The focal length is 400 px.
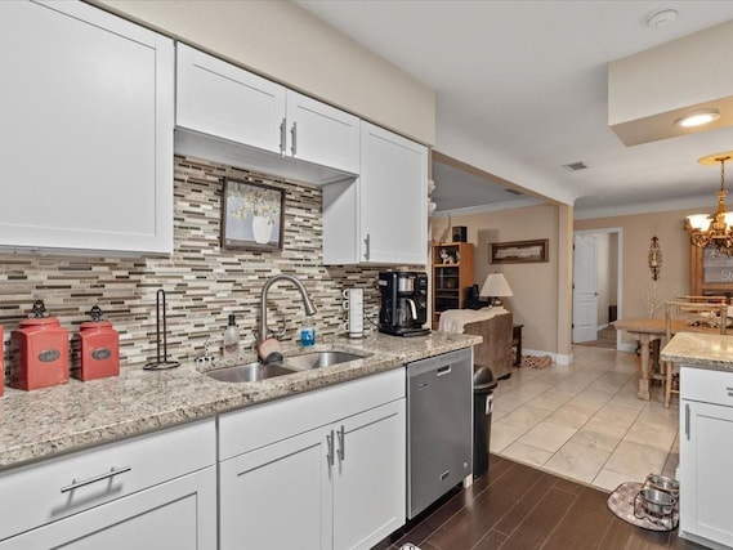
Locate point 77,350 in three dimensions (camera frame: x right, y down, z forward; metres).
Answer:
(-1.04, 0.27, 1.46)

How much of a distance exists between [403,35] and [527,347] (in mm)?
5396

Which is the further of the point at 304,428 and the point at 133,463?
the point at 304,428

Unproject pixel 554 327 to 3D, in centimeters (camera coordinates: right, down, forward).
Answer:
(282, 79, 602)

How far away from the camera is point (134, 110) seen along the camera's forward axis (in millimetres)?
1377

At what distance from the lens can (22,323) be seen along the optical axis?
1.30 metres

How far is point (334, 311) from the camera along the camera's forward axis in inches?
96.9

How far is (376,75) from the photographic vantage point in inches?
91.1

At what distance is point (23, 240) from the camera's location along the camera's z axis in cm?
118

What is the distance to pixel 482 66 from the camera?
241 centimetres

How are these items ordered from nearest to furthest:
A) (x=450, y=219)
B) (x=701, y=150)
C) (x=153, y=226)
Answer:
(x=153, y=226), (x=701, y=150), (x=450, y=219)

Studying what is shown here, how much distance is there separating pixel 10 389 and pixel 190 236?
82 cm

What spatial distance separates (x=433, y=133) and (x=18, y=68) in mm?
2151

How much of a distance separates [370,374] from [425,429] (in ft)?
1.73

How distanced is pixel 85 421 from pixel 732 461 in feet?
8.05

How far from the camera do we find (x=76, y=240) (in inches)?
49.9

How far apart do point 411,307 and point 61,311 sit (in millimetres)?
1695

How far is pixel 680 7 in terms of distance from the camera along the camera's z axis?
6.09ft

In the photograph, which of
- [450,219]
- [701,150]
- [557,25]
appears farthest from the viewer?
[450,219]

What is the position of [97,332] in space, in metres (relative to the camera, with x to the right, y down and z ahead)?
(-0.94, 0.20, 1.42)

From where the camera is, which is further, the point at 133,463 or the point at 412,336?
the point at 412,336

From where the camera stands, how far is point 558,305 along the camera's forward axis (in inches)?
234

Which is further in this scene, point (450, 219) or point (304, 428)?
point (450, 219)
